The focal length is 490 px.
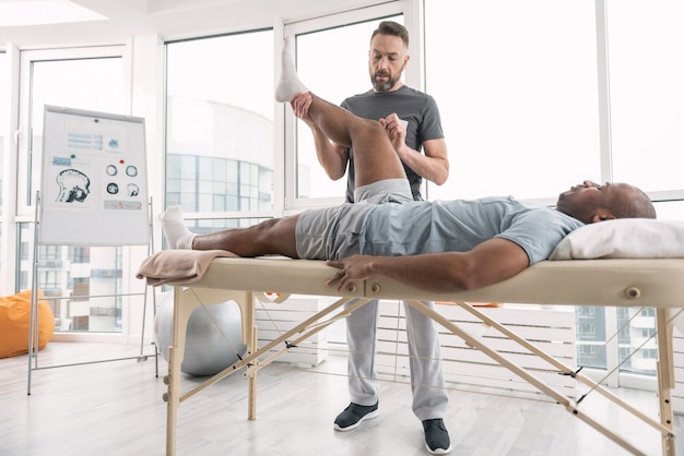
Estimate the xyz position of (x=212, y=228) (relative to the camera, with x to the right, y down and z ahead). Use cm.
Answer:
(-89, 0, 335)

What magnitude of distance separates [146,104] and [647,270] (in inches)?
127

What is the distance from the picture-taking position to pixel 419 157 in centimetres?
162

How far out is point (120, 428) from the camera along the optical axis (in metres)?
1.67

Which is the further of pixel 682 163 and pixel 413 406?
pixel 682 163

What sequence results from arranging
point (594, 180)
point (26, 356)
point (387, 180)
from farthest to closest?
1. point (26, 356)
2. point (594, 180)
3. point (387, 180)

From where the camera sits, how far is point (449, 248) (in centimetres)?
114

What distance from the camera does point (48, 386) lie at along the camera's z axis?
2.21 m

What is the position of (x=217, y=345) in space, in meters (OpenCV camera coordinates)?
(-0.57, 0.54, 2.26)

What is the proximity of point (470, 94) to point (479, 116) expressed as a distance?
135 mm

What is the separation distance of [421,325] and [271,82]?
2194 mm

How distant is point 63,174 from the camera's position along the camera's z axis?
8.21 ft

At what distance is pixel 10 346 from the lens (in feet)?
9.23

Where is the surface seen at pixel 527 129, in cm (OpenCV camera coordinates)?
(96, -51, 252)

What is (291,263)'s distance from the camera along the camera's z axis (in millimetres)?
1157

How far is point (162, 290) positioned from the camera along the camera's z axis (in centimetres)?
327

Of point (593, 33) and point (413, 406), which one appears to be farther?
point (593, 33)

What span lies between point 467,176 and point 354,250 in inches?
63.7

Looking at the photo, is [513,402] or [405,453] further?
[513,402]

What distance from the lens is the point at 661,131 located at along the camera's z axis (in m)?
2.28

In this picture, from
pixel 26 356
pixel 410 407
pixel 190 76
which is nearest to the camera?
pixel 410 407

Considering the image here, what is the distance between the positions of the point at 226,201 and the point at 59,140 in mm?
1062

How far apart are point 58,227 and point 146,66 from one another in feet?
4.65
